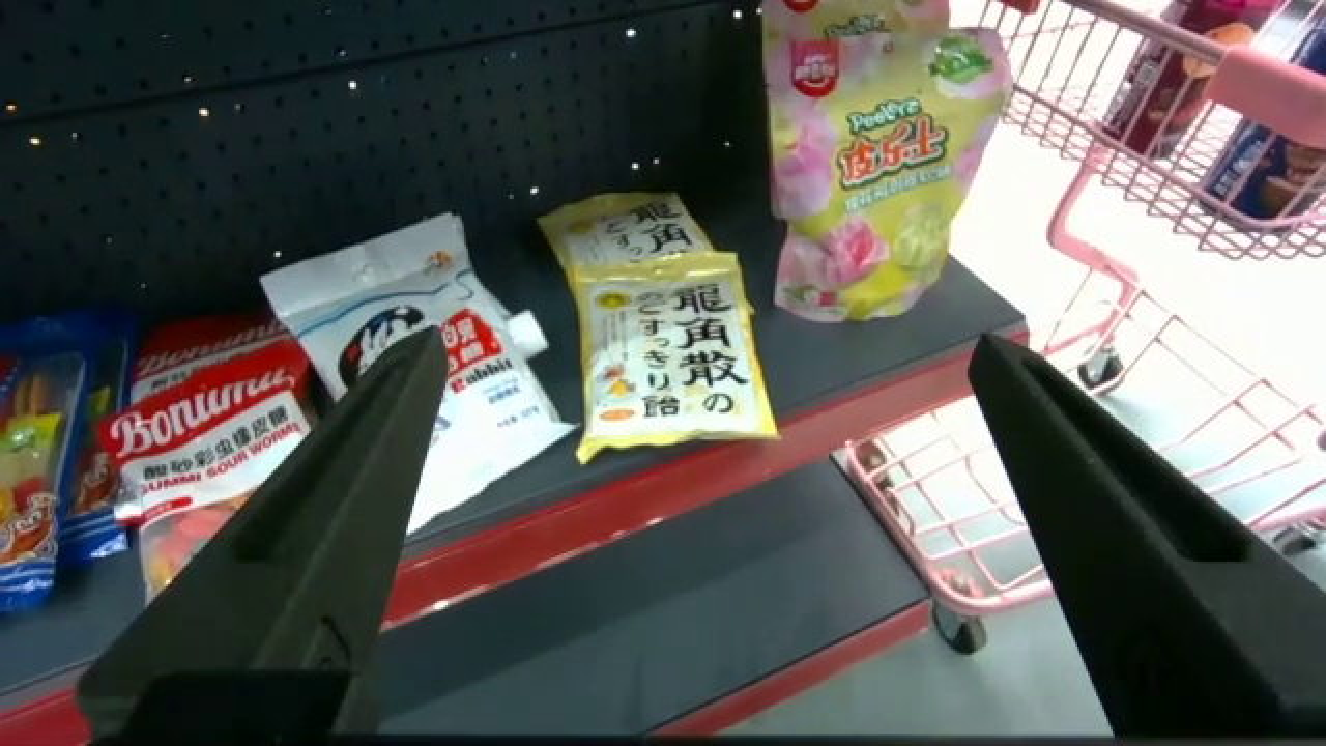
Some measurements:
The width across the yellow candy pouch @ <670, 363> works out to 12 cm.
